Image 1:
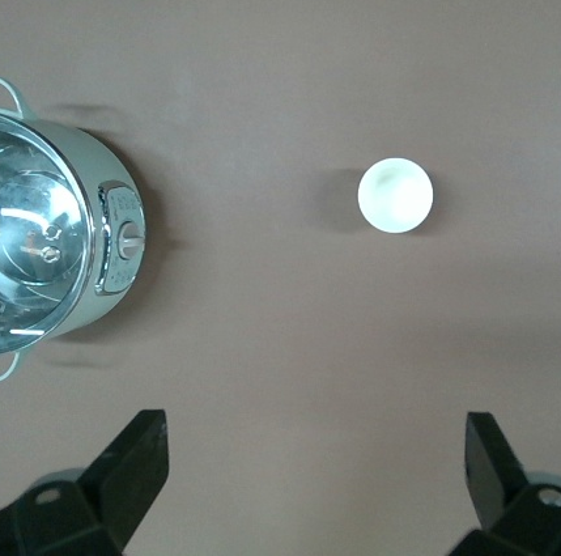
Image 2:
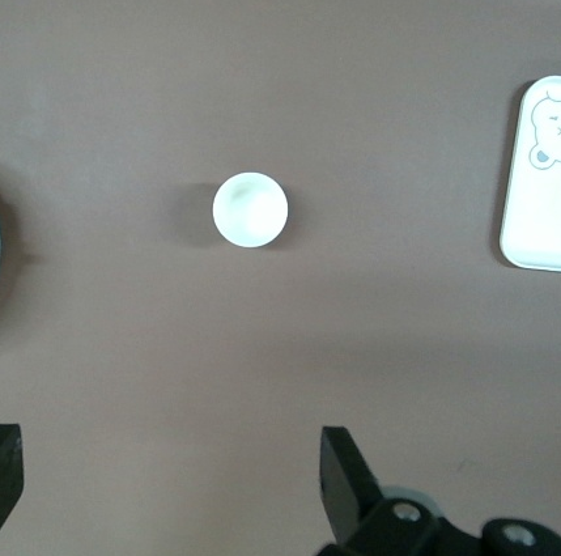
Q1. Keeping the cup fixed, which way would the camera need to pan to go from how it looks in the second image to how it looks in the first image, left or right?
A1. Left

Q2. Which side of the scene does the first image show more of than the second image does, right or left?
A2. Left

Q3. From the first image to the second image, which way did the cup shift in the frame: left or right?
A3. Left

